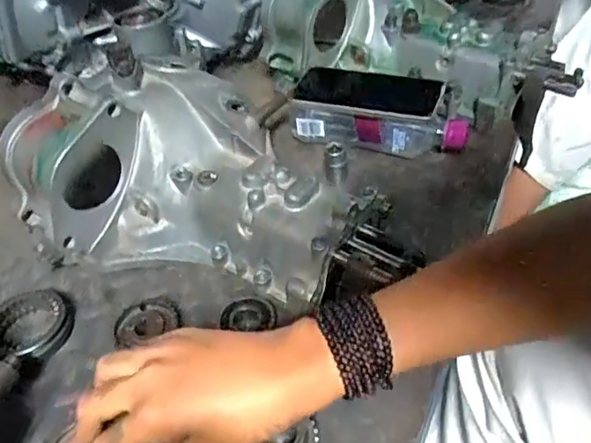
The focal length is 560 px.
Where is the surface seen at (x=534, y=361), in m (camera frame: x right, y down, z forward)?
(0.168, 0.098, 0.394)

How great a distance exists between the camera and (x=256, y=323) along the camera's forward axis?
18.74 inches

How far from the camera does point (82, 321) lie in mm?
508

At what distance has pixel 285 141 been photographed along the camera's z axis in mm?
704

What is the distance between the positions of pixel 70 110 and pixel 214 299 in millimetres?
214

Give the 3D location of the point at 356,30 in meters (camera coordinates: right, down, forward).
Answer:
(0.073, -0.230, 0.676)

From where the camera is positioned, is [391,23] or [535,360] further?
[391,23]

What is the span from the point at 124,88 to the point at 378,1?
0.327 m

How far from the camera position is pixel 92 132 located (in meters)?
0.489

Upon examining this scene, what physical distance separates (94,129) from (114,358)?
0.219 m

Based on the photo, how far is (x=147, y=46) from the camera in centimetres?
63.2

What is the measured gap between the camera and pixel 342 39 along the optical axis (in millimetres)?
683

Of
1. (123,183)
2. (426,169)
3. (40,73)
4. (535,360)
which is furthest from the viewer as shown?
(40,73)

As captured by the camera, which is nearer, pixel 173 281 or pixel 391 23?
pixel 173 281

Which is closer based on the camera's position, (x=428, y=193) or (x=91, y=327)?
(x=91, y=327)

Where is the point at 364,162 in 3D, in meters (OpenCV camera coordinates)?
(0.078, -0.067, 0.636)

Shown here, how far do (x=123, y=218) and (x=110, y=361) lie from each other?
0.205 meters

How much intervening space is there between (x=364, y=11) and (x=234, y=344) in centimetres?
46.5

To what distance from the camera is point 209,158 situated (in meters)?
0.531

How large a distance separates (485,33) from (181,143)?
354 millimetres

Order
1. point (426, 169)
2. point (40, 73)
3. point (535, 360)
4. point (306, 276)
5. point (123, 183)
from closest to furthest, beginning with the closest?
point (535, 360) → point (306, 276) → point (123, 183) → point (426, 169) → point (40, 73)

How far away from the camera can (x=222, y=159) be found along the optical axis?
20.97 inches

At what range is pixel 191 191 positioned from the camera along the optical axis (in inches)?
20.39
